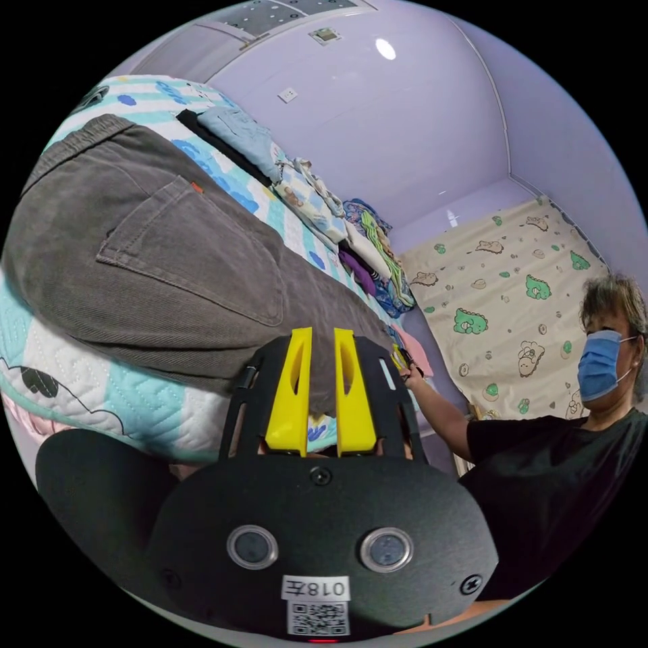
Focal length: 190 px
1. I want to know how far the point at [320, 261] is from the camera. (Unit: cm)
69.4 cm
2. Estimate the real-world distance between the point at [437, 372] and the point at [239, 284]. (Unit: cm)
162.1 cm
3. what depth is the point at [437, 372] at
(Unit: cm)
138.7 cm
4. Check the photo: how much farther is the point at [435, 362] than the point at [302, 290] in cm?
104.0 cm
